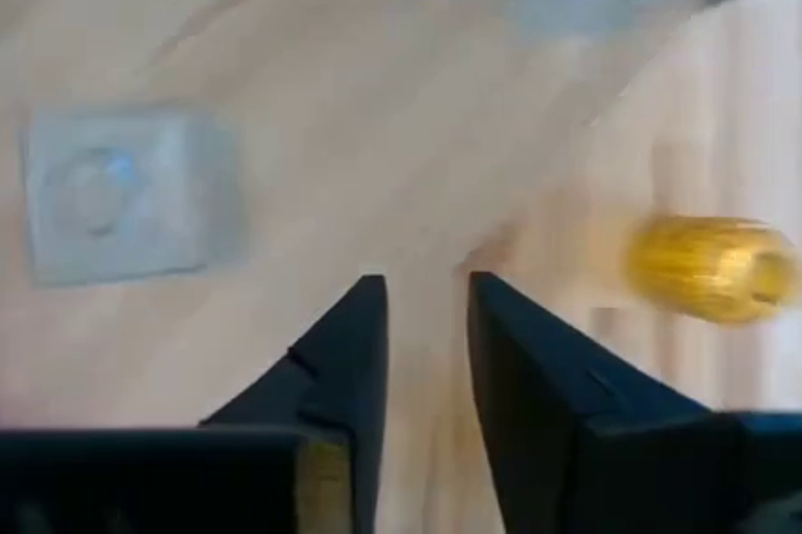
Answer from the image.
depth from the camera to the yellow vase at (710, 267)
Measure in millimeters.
323
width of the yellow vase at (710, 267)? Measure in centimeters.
5.7
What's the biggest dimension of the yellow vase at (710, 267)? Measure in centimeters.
10.5
